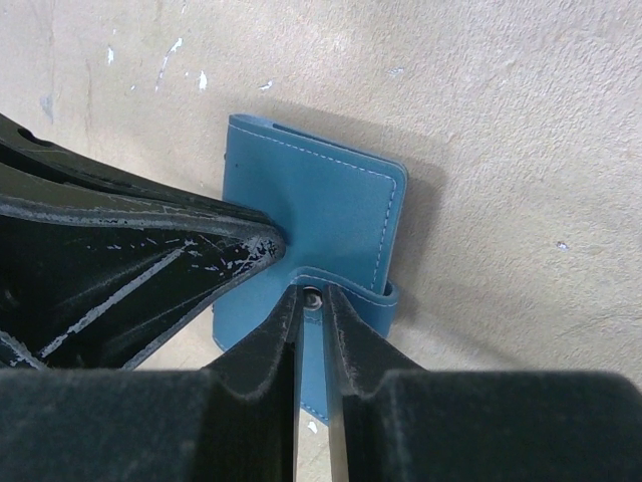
> Need to know the nearer one: point <76, 307> or point <358, 371>.
point <358, 371>
> how much behind point <449, 52> is point <125, 156>
In centimetres, please.
11.0
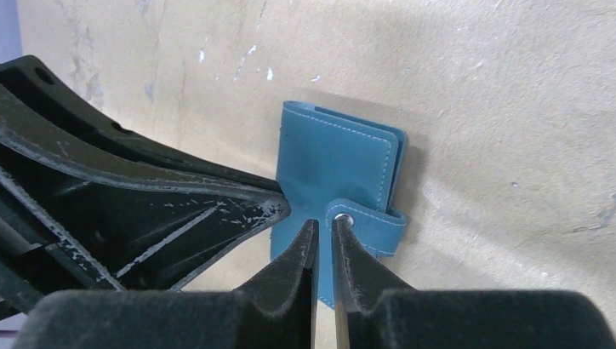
> Need to know the nearer one: point <78, 114> or point <396, 243>.
point <78, 114>
